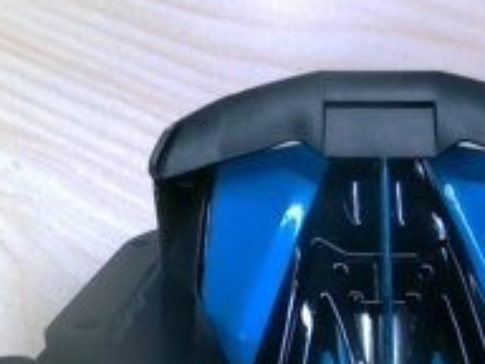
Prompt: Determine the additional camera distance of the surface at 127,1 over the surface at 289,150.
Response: 4.9 inches.

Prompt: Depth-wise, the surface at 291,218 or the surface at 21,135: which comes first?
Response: The surface at 291,218.

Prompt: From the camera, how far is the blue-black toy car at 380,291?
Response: 2.8 inches.

